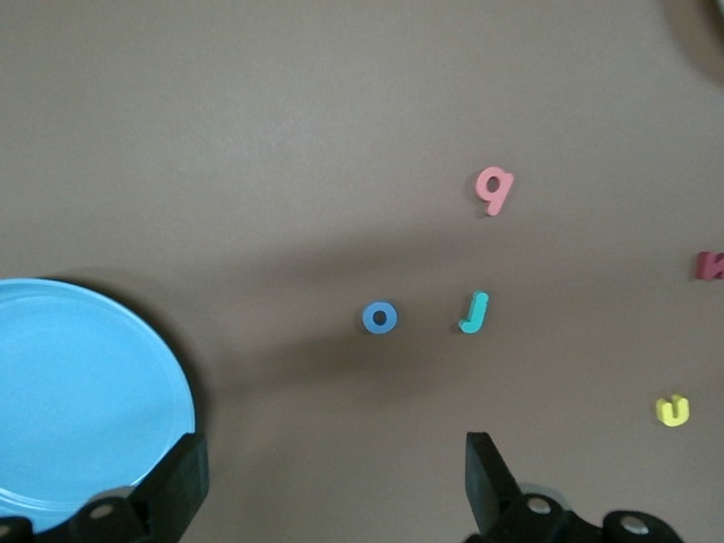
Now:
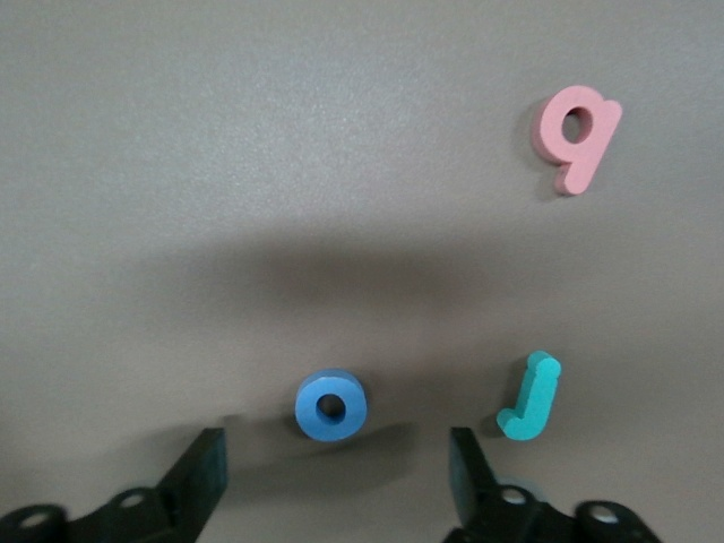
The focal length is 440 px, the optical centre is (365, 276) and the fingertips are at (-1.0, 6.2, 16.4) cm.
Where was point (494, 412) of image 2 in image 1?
[457, 320]
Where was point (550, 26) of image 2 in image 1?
[480, 138]
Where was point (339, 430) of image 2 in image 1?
[384, 328]
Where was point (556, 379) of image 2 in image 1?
[486, 303]
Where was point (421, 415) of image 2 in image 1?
[422, 321]
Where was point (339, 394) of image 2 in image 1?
[383, 310]
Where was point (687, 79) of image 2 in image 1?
[545, 165]
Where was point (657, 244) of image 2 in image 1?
[533, 239]
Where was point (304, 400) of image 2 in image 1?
[367, 315]
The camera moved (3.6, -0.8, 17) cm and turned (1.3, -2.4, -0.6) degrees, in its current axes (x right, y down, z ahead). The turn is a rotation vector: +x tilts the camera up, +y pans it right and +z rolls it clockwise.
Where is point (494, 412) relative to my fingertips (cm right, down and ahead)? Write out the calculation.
Match in image 1: (457, 320)
Lens distortion: small
Corrected for the turn = (457, 320) rotated by (-1.3, 2.4, 0.6) degrees = (476, 332)
Parallax in y = 332 - 412 = -80 px
Pixels from centre = 332 - 276 = 56 px
Depth = (focal length * move down - pixels from centre * move ahead) / parallax = (440 * (-0.8) - 56 * 17) / (-80) = (-352 - 952) / (-80) = -1304 / (-80) = 16.3 cm
Right of the camera = (x - centre x) * depth / focal length = (494 - 365) * 16.3 / 440 = 4.8 cm
Down from the camera = (y - centre y) * depth / focal length = (412 - 276) * 16.3 / 440 = 5.0 cm
Offset = (right, down, depth) - fingertips = (4.8, 5.0, 16.3) - (-1.0, 6.2, 16.4) = (5.8, -1.2, -0.1) cm
Between the fingers? no
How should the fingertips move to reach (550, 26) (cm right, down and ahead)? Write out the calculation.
Match in image 1: (480, 138)
Lens distortion: small
Corrected for the turn = (480, 138) rotated by (-1.3, 2.4, 0.6) degrees = (500, 149)
Parallax in y = 149 - 26 = 123 px
Pixels from centre = 149 - 276 = -127 px
Depth = (focal length * move down - pixels from centre * move ahead) / parallax = (440 * (-0.8) - (-127) * 17) / 123 = (-352 - (-2159)) / 123 = 1807 / 123 = 14.7 cm
Right of the camera ~ 6.3 cm
Down from the camera ~ -8.5 cm
Offset = (right, down, depth) - fingertips = (6.3, -8.5, 14.7) - (-1.0, 6.2, 16.4) = (7.3, -14.7, -1.7) cm
Between the fingers? no
